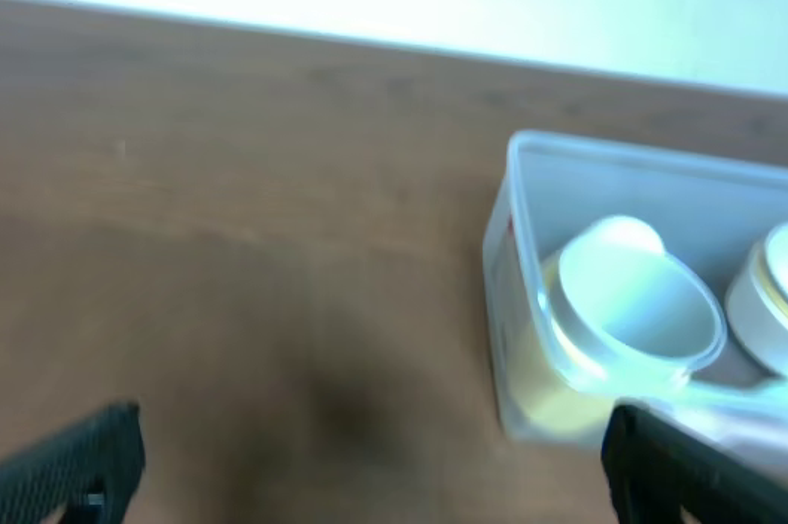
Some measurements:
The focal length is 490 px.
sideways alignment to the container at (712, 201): right: 0.249 metres
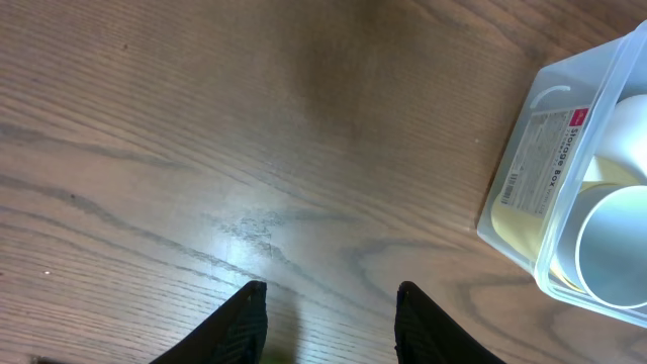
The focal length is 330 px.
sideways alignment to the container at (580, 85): right: 0.168 metres
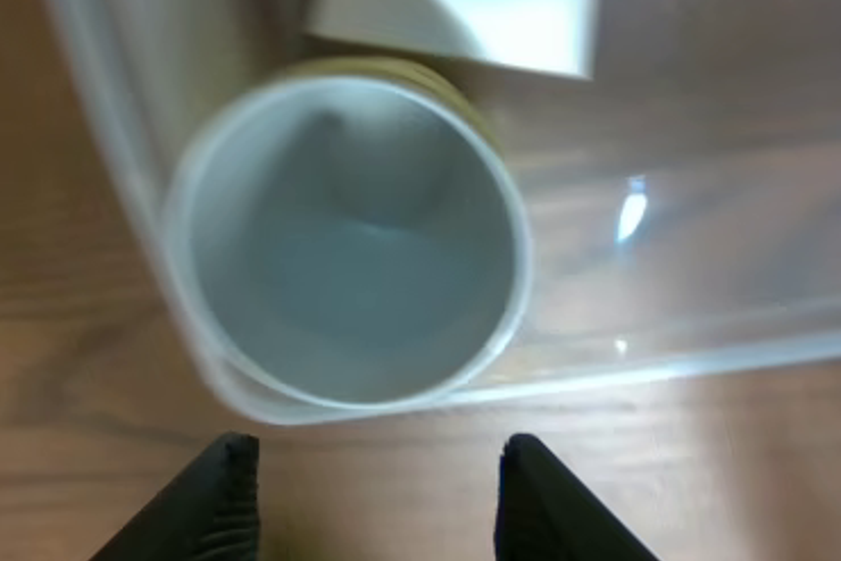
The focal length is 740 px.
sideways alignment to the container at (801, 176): right: 0.148 metres
